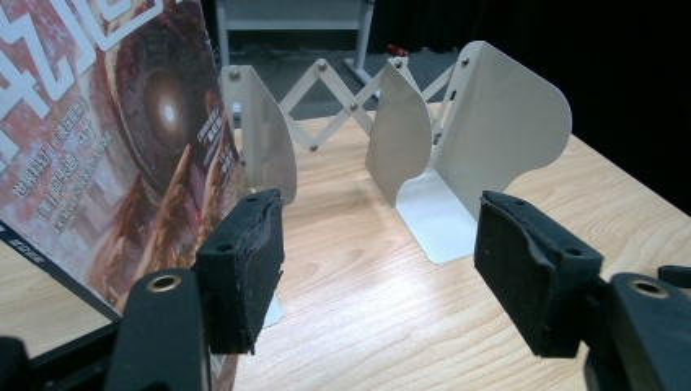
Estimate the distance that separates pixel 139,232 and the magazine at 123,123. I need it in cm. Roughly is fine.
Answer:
5
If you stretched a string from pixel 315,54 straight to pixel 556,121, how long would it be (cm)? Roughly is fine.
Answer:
208
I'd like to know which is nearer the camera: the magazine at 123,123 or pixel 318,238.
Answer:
magazine at 123,123
